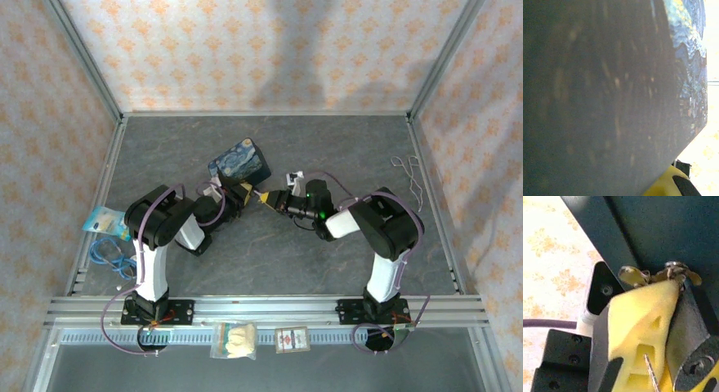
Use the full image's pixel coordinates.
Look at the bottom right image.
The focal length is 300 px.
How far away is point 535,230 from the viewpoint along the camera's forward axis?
67.6cm

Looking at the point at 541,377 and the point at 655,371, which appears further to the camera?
the point at 541,377

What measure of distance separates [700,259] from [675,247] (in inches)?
0.49

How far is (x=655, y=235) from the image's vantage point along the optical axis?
0.368 ft

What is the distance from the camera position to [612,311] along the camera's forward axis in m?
0.139

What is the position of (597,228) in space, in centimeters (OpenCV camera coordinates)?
(-0.8, -2.3, 11.2)

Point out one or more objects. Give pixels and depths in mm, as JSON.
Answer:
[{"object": "keyhole", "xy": [696, 367], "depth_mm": 108}, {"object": "padlock", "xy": [694, 341], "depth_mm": 104}]

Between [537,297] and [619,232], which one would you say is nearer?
[619,232]

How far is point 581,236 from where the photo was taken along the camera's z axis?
68.6 centimetres

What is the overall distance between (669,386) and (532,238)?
0.601m

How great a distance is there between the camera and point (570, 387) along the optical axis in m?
0.167

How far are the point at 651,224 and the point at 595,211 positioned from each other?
19 mm

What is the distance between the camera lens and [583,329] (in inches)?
8.43

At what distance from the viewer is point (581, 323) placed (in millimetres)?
216

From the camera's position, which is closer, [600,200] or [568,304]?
[600,200]

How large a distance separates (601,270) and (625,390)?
10.6 cm

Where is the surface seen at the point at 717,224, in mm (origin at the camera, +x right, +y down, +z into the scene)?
(33, -24, 100)

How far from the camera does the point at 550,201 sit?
2.225 feet
